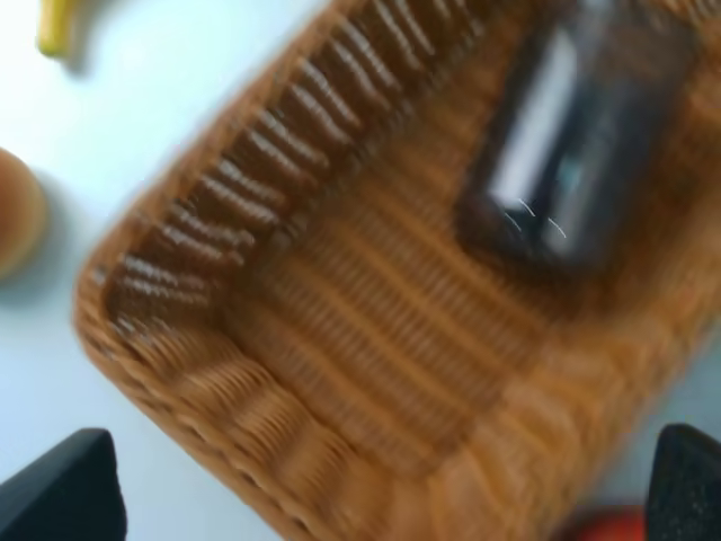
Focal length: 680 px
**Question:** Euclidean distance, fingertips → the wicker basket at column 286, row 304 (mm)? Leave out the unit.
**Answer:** 188

